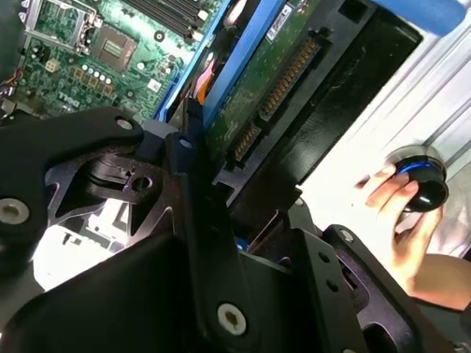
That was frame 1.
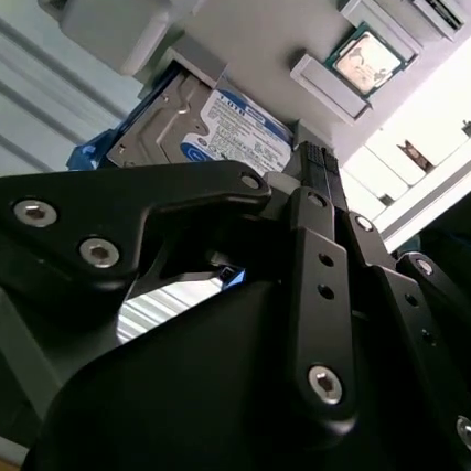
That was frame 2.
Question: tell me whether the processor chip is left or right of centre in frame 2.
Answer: Right.

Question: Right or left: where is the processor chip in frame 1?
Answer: Left.

